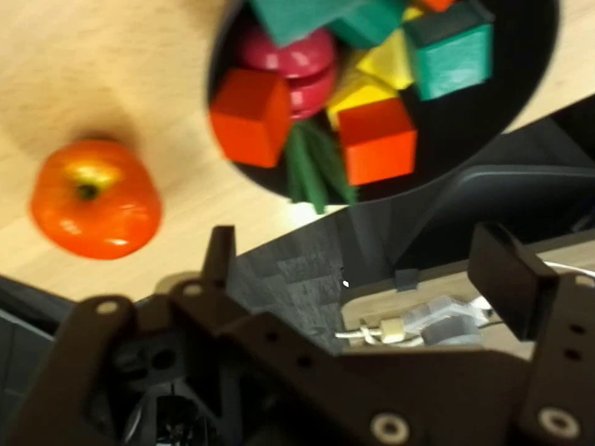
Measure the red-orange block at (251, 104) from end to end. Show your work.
Real size ≈ 4.5 cm
Endpoints: (245, 163), (255, 71)
Size in the image = √((255 − 245)² + (163 − 71)²) = 93 px
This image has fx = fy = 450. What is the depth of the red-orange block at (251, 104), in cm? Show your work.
Distance = focal length × real size ÷ size in the image = 450 × 4.5 ÷ 93 = 21.8 cm
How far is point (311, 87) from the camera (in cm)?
23.2
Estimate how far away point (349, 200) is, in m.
0.287
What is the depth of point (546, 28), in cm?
21.1
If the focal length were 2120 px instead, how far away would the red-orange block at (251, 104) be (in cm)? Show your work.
Distance = focal length × real size ÷ size in the image = 2120 × 4.5 ÷ 93 = 102.6 cm
